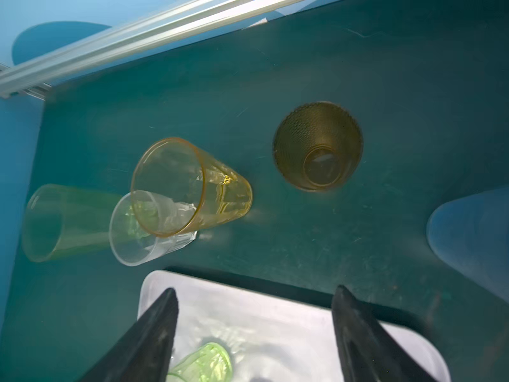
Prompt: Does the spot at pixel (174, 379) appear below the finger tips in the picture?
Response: Yes.

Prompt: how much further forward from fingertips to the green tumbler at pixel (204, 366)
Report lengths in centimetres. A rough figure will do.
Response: 7 centimetres.

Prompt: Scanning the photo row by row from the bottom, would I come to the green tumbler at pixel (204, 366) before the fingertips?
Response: Yes.

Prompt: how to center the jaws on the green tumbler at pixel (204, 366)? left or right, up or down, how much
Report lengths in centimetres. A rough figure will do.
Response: Left 5 centimetres, down 20 centimetres.

